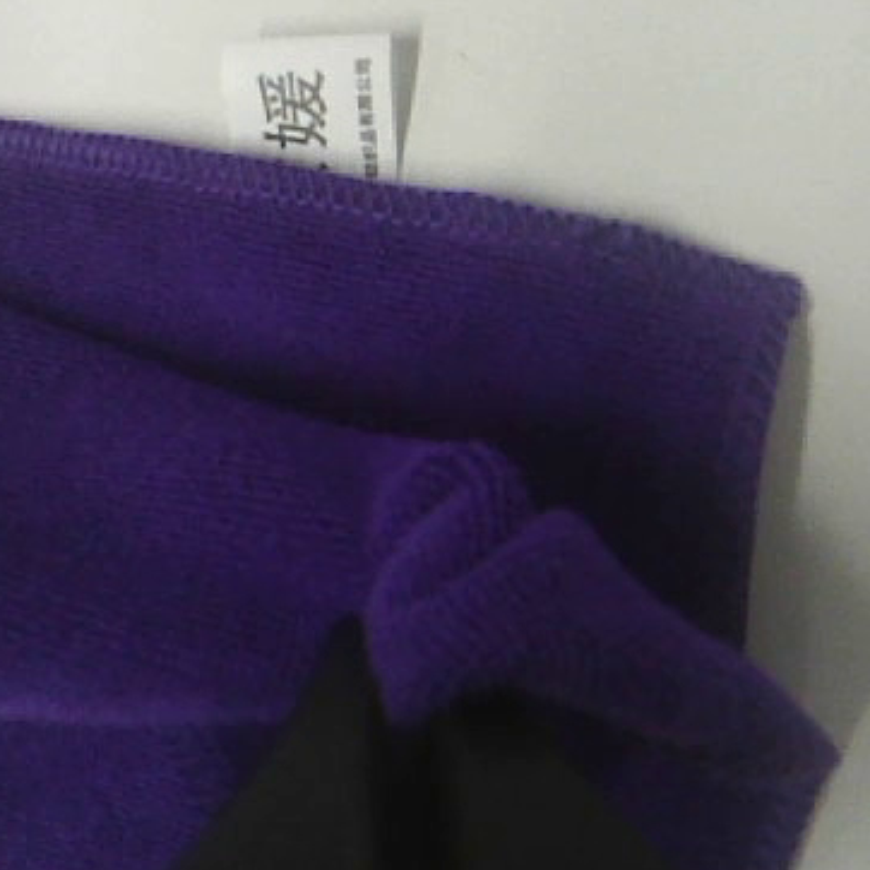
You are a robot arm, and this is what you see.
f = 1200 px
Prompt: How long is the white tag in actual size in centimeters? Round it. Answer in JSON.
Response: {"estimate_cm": 2}

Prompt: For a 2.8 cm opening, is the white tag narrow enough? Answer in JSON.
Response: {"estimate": true}

